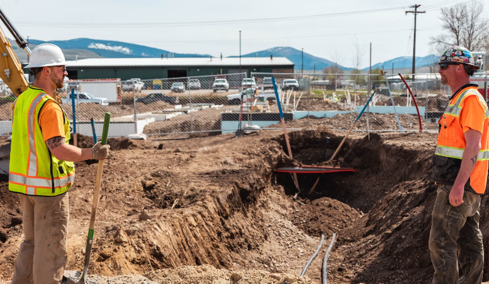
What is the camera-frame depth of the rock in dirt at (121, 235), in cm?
562.1
